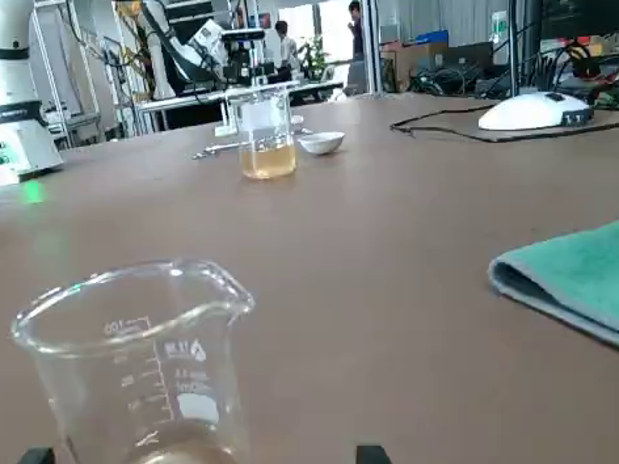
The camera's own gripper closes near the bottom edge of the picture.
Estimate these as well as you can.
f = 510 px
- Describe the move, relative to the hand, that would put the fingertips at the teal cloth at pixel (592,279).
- Right by 7 in, up by 2 in and forward by 3 in
